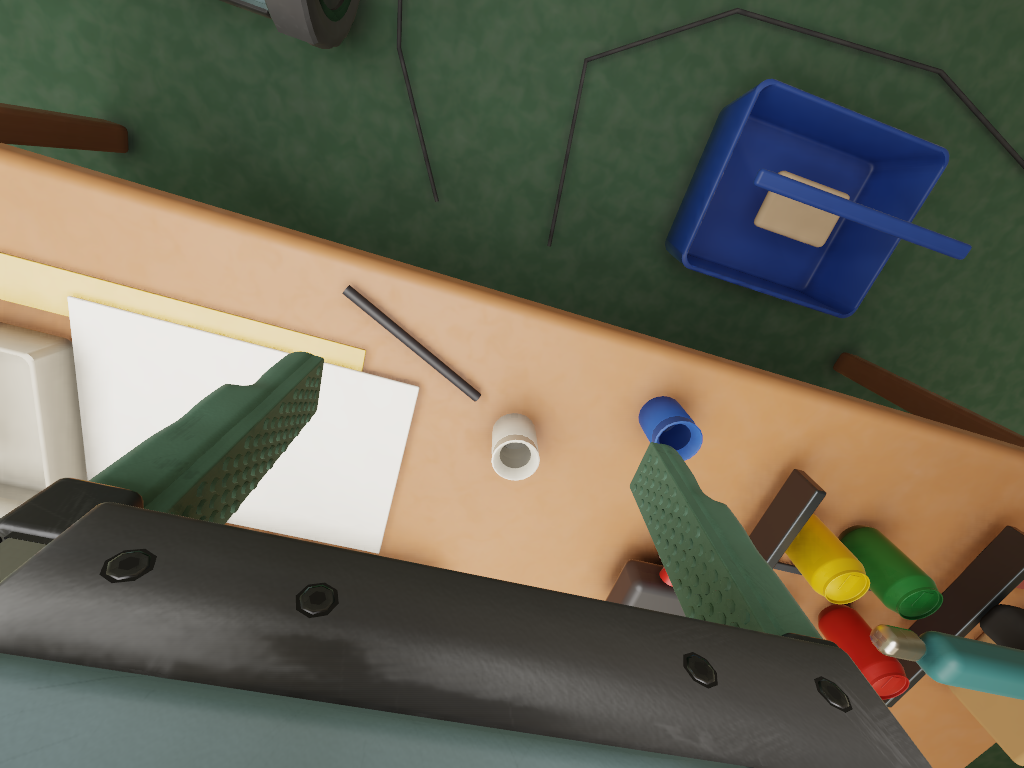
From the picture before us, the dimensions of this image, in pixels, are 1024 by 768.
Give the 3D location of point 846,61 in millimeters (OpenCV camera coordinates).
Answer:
(757, -730, 1014)

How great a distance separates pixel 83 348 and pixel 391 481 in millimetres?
352

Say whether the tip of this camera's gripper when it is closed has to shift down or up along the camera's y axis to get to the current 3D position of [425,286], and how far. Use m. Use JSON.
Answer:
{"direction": "up", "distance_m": 0.115}

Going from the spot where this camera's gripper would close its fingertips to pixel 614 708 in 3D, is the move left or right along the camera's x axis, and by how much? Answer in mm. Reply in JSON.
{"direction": "right", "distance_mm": 20}

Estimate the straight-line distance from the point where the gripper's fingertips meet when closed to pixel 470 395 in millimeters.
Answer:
352

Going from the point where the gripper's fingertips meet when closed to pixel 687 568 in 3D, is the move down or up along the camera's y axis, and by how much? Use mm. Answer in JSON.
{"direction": "down", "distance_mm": 34}

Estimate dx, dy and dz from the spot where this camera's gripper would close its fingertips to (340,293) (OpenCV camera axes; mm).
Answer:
(-169, -108, 312)

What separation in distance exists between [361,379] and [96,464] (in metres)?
0.347

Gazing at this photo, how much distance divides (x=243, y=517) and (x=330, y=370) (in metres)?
0.250

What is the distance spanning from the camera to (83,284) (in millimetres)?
450

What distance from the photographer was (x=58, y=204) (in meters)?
0.423

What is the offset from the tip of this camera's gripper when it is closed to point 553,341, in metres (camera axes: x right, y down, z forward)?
(0.053, -0.061, 0.339)

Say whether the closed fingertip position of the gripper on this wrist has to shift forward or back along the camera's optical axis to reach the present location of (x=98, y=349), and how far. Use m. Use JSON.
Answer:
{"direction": "forward", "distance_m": 0.322}

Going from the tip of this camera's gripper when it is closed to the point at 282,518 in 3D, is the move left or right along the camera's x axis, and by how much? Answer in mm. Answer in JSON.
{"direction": "left", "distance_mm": 287}

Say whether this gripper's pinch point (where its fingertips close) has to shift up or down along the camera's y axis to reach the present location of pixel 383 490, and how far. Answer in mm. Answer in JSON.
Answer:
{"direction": "down", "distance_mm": 119}

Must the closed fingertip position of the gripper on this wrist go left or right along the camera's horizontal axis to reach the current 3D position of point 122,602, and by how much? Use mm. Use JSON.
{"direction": "left", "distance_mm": 32}

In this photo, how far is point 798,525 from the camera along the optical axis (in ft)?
1.699

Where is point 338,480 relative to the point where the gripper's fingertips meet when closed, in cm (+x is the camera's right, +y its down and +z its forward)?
(-20.6, 10.4, 40.0)

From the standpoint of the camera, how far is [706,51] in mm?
1000

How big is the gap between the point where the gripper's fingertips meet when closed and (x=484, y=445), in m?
0.396
